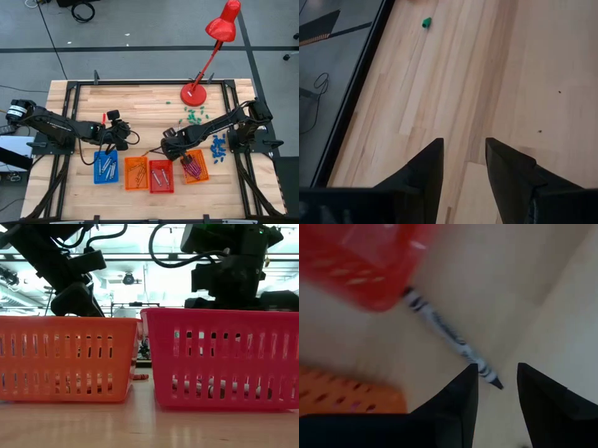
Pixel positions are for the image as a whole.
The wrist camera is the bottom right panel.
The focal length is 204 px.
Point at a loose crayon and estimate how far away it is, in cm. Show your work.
Pixel: (450, 339)
Edges: (404, 290), (502, 388)
Span in pixels = sqrt((502 - 404)^2 + (388 - 290)^2) = 139 px
Actual span: about 9.3 cm
Distance = focal length * actual span / span in pixels = 204 * 9.3 / 139 = 13.6 cm
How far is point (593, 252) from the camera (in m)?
0.142
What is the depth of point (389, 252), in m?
0.115
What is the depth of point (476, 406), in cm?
9.0
